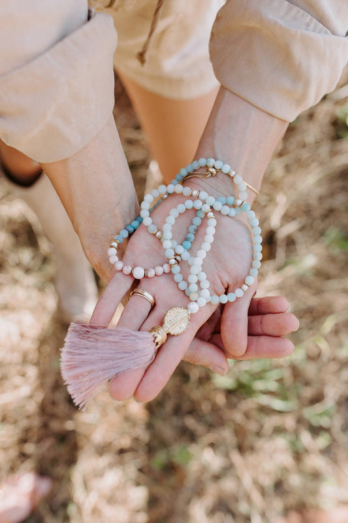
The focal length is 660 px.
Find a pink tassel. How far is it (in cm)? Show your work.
Pixel: (101, 357)
Opposite edges: (61, 374), (152, 335)
Size in the image = √((152 − 61)² + (374 − 335)²) = 99 px
True size ≈ 7.1 cm
Distance from the camera = focal length × true size ÷ size in the image = 660 × 7.1 ÷ 99 = 47.3 cm
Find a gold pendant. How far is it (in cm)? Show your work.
Pixel: (171, 325)
Opposite edges: (155, 340), (187, 309)
Size in the image = √((187 − 155)² + (340 − 309)²) = 45 px
True size ≈ 3.4 cm
Distance from the camera = focal length × true size ÷ size in the image = 660 × 3.4 ÷ 45 = 49.9 cm
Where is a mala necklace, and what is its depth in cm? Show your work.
Pixel: (143, 346)
Opposite edges: (74, 401), (237, 174)
Size in the image = √((237 − 74)² + (401 − 174)²) = 279 px
True size ≈ 21.1 cm
Distance from the camera = focal length × true size ÷ size in the image = 660 × 21.1 ÷ 279 = 49.9 cm
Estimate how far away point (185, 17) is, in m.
0.556
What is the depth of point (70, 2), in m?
0.442
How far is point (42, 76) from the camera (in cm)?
43.8
